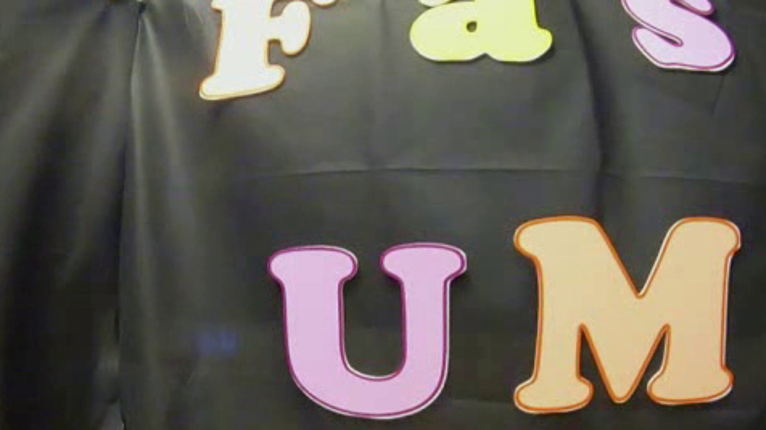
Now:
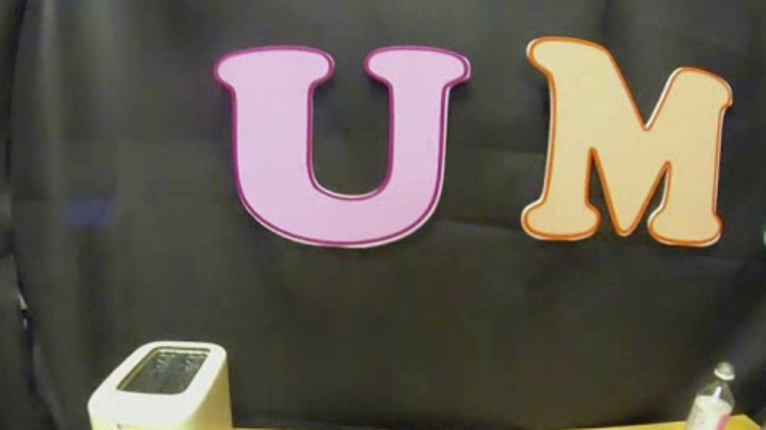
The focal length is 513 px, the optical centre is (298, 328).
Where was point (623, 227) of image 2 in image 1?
[619, 395]
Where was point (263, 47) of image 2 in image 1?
[302, 247]
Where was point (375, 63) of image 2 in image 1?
[389, 261]
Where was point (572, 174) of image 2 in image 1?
[562, 352]
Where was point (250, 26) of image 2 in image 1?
[292, 224]
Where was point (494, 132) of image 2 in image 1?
[492, 317]
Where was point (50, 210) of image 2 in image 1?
[149, 367]
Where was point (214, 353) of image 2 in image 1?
out of view
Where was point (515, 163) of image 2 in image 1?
[511, 344]
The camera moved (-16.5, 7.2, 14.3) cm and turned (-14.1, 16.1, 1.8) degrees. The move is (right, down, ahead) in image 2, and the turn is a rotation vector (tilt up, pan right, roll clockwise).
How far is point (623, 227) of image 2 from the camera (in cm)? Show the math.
Match in image 1: (619, 395)
Lens distortion: too large to triangulate
Estimated depth ~ 55.8 cm
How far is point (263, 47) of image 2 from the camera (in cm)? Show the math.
Match in image 1: (302, 247)
Lens distortion: too large to triangulate
Estimated depth ~ 55.0 cm
